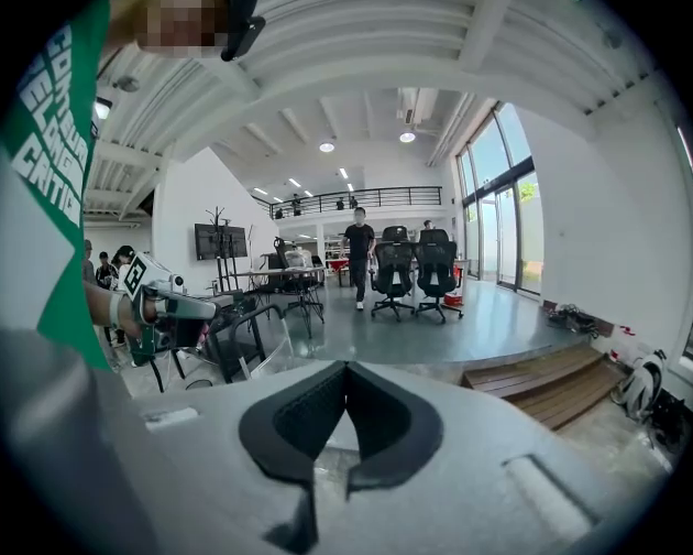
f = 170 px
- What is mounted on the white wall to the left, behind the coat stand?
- A dark flat screen.
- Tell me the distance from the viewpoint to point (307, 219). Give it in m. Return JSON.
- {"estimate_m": 6.66}
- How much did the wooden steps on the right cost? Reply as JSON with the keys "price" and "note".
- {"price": null, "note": "The photo doesn't show what the wooden steps cost."}
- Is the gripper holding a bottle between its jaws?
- No, it isn't.
